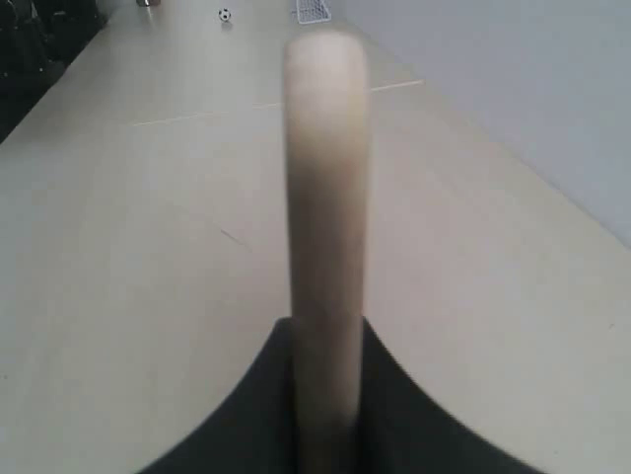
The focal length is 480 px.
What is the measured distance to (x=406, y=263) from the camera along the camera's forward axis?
1.480ft

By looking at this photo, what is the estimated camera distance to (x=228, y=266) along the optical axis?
46.8 cm

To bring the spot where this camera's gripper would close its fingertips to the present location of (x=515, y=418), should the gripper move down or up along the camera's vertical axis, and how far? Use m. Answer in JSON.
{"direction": "down", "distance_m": 0.094}

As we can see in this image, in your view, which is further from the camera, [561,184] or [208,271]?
[561,184]

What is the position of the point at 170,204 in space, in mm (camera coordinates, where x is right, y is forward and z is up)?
(-169, 574, 16)

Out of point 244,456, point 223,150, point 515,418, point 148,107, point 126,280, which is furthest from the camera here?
point 148,107

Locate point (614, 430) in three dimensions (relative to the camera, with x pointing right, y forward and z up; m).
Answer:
(0.186, 0.303, -0.131)

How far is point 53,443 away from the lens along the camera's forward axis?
326 mm

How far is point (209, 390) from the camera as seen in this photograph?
0.351 metres

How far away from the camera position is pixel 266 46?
112.8 cm

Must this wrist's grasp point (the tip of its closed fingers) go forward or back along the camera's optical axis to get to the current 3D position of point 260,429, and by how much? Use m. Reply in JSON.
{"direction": "back", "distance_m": 0.047}

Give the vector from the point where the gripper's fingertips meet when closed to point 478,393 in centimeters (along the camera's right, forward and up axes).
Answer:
(11.0, 21.2, -8.5)

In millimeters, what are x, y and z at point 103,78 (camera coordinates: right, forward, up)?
(-442, 1030, 294)

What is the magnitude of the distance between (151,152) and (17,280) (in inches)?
10.92

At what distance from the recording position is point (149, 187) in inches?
24.13

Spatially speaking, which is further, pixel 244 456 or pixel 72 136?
pixel 72 136

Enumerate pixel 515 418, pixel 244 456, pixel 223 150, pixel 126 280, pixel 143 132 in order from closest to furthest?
pixel 244 456 → pixel 515 418 → pixel 126 280 → pixel 223 150 → pixel 143 132

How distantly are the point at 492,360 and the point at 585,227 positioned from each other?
204mm

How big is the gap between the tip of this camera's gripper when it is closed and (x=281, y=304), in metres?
0.302

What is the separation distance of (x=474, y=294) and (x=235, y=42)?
979 millimetres

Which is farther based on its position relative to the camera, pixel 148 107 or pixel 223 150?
pixel 148 107

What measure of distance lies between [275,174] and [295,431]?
533 millimetres

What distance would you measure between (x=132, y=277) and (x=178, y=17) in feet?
4.202

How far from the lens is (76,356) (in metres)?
0.388

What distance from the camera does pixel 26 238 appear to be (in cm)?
53.9

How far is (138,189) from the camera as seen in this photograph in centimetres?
61.3

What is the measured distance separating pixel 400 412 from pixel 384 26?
102.0cm
